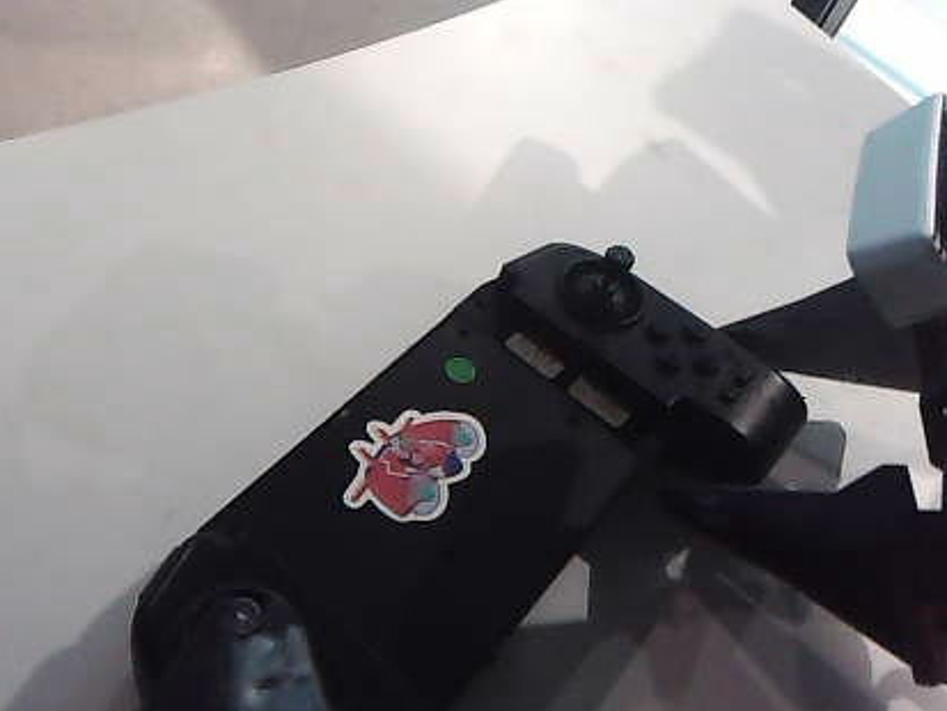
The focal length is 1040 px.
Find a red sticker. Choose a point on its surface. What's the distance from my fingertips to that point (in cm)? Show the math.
Where the fingertips would meet: pixel (243, 639), depth ≈ 9.5 cm
Red sticker: pixel (413, 455), depth ≈ 31.1 cm
Ahead = object depth − fingertip depth = 31.1 − 9.5 = 21.6 cm
Right of the fingertips ≈ 3.0 cm
Down from the fingertips ≈ 3.2 cm
Distance = √(ahead² + right² + down²) = √(21.6² + 3.0² + 3.2²) = 22.0 cm
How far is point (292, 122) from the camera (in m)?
0.443
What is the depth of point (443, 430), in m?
0.320
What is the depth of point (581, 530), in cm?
30.5
